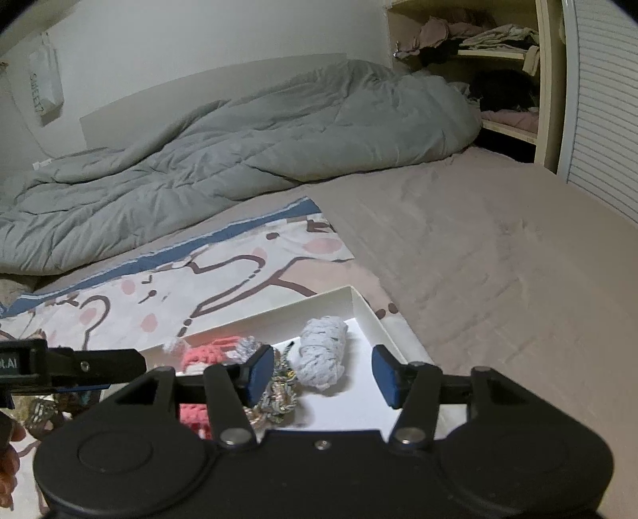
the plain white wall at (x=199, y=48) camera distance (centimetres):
82.5
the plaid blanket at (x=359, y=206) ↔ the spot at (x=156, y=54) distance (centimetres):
Can't see any plaid blanket
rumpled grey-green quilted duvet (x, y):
(x=247, y=159)
